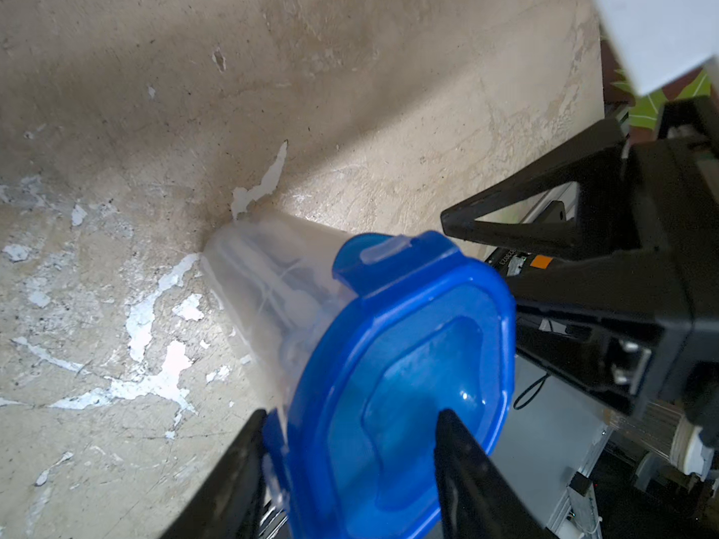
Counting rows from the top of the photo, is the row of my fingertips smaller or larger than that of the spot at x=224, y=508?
The row number is smaller for the fingertips.
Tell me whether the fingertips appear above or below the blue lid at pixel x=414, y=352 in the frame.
The fingertips appear below the blue lid at pixel x=414, y=352 in the frame.
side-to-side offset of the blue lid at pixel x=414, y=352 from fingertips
1.5cm right, roughly.
